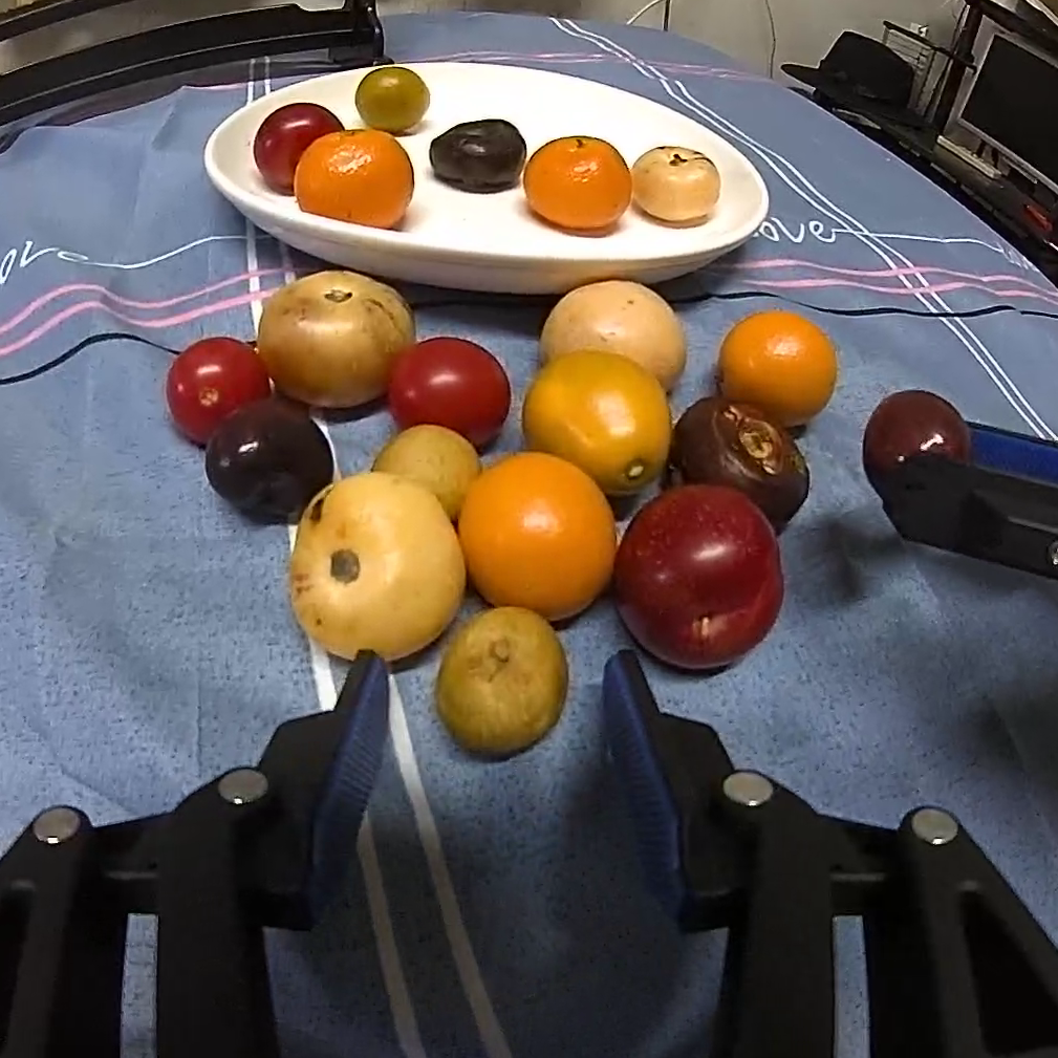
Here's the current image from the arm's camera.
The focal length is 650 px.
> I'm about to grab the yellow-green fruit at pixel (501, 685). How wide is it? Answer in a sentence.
It's about 2.4 cm across.
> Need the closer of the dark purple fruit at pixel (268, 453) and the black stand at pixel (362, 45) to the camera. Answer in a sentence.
That would be the dark purple fruit.
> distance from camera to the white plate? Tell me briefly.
Around 18.1 cm.
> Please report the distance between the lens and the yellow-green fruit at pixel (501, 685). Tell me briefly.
Depth: 11.3 cm.
